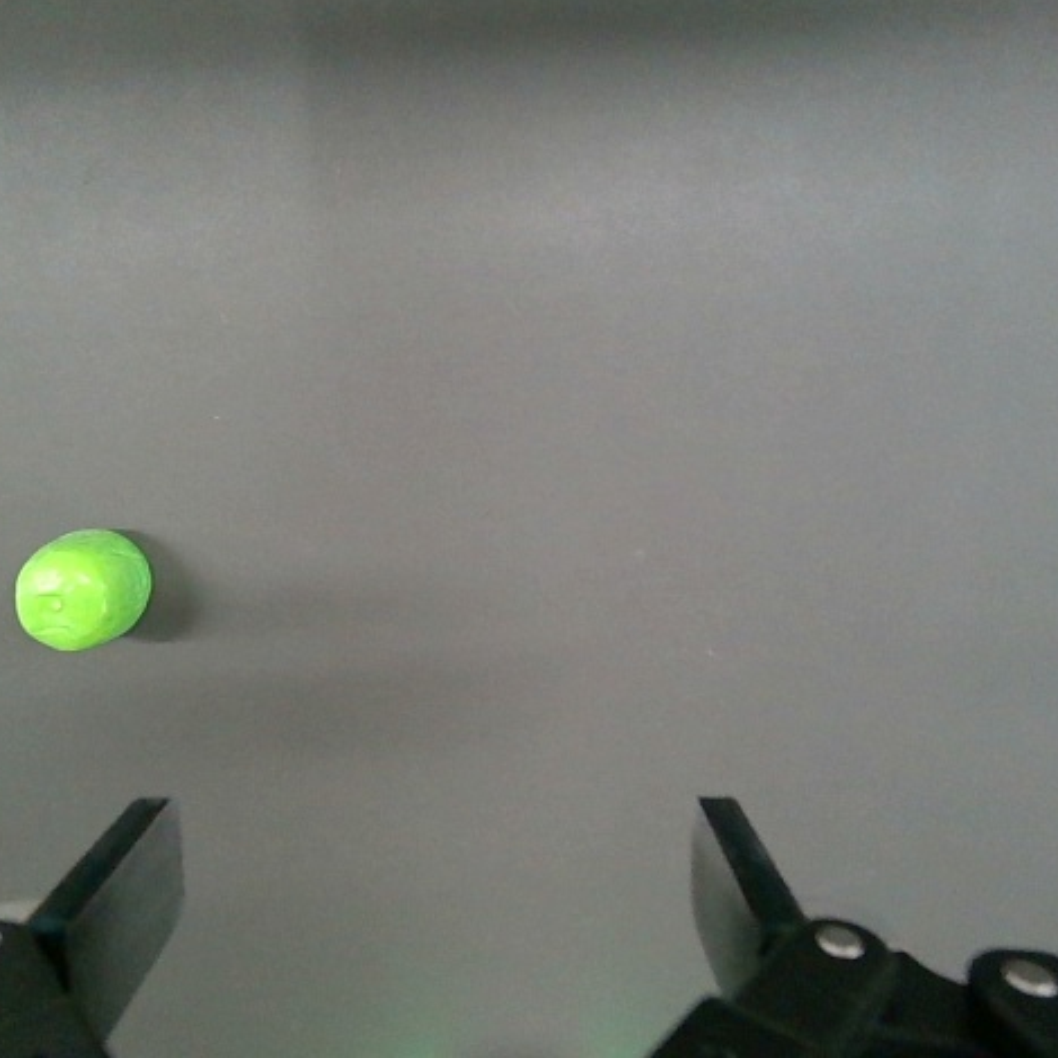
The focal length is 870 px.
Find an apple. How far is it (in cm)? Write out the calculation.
Position in the image: (82, 593)
Edge pixels: (14, 590), (151, 590)
Apparent span = 151 − 14 = 137 px
Real span ≈ 8.2 cm
Distance = focal length × real span ÷ apparent span = 870 × 8.2 ÷ 137 = 52.1 cm
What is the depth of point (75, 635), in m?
0.537
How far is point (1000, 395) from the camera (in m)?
0.555
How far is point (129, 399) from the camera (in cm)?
57.1
